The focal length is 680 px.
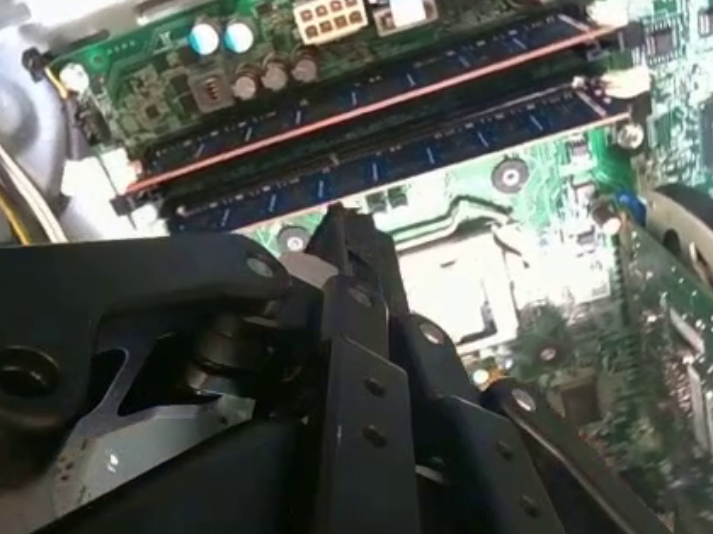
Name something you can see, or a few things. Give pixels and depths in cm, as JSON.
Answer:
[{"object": "thin long dark memory board", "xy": [388, 155], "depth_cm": 19.7}]

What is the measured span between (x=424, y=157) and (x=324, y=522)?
0.139 metres

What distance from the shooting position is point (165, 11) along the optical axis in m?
0.200

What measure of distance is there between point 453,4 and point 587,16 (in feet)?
0.122

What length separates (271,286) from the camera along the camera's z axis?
107mm

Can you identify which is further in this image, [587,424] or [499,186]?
[587,424]

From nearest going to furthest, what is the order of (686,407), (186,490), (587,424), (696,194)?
(186,490)
(696,194)
(686,407)
(587,424)

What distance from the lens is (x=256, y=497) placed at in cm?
7.3

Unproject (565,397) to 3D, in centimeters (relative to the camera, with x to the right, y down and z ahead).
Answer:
(8.3, 5.2, 26.9)

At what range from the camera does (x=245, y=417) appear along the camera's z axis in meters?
0.109

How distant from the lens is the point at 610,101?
18.5 cm

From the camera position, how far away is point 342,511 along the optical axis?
67mm

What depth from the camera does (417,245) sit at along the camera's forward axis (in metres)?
0.231

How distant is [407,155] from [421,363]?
0.095 meters

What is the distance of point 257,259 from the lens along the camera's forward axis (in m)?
0.112

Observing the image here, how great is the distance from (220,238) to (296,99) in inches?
3.80

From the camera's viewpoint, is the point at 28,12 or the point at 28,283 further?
the point at 28,12

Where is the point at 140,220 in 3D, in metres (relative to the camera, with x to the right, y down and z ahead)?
(-0.070, -0.015, 0.216)
